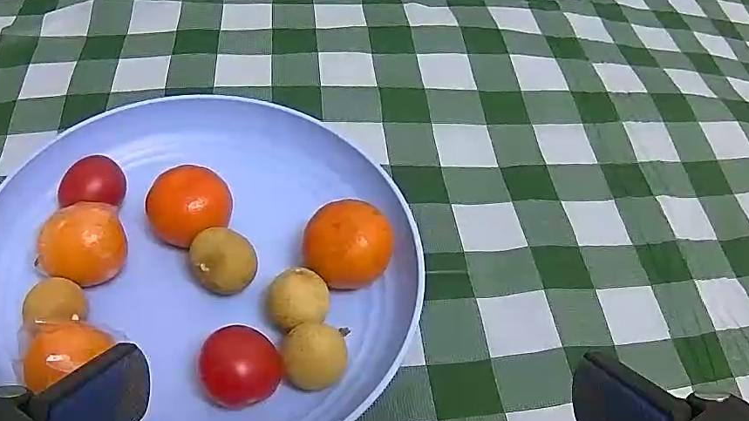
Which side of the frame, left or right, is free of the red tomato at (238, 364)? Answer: right
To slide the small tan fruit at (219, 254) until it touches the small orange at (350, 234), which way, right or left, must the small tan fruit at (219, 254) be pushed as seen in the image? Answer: right
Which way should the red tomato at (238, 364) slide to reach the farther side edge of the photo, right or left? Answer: right
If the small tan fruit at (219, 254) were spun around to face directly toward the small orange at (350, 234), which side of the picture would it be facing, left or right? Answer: right
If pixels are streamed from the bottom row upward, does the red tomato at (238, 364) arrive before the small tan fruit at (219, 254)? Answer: yes
